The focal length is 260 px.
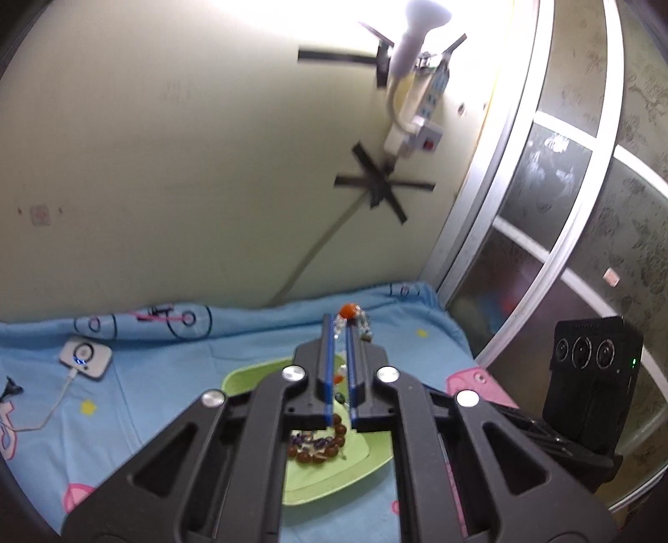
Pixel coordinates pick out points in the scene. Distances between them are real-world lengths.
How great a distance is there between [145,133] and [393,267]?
0.51 meters

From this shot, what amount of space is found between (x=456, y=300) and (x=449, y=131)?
42.6 centimetres

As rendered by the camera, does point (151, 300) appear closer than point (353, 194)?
Yes

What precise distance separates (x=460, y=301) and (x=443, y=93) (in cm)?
50.4

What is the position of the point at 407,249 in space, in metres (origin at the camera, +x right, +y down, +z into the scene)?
(0.152, -0.035, 0.548)

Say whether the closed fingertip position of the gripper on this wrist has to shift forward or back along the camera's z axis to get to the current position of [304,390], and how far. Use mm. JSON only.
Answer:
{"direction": "back", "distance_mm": 55}

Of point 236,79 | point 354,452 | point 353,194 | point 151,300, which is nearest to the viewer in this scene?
point 236,79

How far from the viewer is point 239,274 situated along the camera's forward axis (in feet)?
1.18

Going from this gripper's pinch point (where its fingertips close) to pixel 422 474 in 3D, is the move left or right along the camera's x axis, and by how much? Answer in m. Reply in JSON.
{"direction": "right", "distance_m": 0.019}

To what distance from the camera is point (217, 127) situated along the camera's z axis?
0.755 ft

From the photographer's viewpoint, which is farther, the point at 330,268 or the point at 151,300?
the point at 330,268

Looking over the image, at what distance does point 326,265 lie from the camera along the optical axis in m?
0.45

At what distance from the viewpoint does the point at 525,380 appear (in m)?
0.45

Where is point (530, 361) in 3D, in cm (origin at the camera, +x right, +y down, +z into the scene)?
(44.9, 22.5, 44.3)

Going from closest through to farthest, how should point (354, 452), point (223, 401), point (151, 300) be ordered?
point (223, 401)
point (354, 452)
point (151, 300)

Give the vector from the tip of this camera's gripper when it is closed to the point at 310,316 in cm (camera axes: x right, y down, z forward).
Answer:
(-4.4, 5.0, 28.9)

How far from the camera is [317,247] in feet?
1.35

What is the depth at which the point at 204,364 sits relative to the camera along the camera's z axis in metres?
0.31

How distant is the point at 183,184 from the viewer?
246 millimetres

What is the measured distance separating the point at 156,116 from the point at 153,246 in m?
0.16

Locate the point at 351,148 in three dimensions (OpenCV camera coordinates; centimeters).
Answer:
(2.0, -16.4, 33.7)

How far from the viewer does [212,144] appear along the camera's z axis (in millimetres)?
239

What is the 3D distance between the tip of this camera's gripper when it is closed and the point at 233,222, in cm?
24.2

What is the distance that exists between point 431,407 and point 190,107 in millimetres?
307

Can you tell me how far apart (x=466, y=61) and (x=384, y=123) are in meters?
0.26

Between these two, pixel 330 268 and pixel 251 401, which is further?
pixel 330 268

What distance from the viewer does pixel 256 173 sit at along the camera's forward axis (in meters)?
0.29
